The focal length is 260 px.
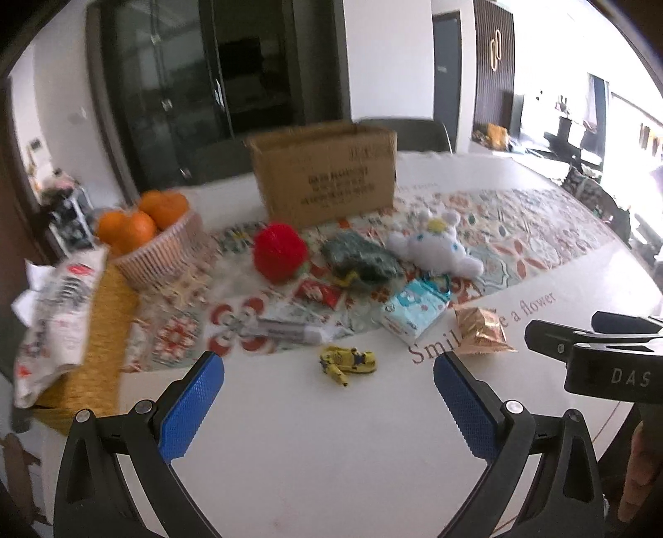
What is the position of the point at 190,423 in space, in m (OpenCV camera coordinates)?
(-0.052, 0.053, 0.074)

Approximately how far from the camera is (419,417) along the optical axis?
207mm

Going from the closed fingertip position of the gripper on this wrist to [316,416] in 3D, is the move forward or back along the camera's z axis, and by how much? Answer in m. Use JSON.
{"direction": "forward", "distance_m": 0.088}

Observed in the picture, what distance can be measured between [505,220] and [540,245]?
0.096m

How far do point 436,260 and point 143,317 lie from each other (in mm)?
436

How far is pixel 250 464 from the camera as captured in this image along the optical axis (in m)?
0.183

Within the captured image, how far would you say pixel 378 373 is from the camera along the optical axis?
9.67 inches

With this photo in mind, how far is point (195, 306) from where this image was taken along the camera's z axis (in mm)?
328

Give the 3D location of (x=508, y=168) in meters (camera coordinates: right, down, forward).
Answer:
(0.644, -0.404, 0.678)

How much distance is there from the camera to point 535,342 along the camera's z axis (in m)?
0.111

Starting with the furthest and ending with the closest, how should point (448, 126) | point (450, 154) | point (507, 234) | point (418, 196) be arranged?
point (448, 126), point (450, 154), point (418, 196), point (507, 234)

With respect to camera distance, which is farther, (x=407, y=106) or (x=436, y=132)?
(x=407, y=106)

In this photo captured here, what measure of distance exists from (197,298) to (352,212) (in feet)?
0.970

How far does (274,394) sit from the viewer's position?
237mm

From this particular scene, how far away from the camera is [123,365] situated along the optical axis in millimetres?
255

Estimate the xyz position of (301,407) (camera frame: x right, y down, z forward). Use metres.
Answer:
(-0.027, 0.123, 0.226)

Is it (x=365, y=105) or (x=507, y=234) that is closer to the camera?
(x=507, y=234)

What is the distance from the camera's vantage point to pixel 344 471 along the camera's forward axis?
0.178 meters

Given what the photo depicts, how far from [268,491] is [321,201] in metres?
0.400

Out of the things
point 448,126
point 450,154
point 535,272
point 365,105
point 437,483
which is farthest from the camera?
point 448,126

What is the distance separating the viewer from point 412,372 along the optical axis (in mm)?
242

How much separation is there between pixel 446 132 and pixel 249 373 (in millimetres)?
984

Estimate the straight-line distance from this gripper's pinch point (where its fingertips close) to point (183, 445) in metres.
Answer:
0.086

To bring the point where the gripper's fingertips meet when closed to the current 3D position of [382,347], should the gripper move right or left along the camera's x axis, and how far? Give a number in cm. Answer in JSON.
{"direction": "right", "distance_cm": 5.8}

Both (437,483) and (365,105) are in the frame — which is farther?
(365,105)

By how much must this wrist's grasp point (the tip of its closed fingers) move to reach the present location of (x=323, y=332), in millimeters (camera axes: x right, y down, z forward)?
(-6, 20, 137)

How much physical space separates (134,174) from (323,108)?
4.495 feet
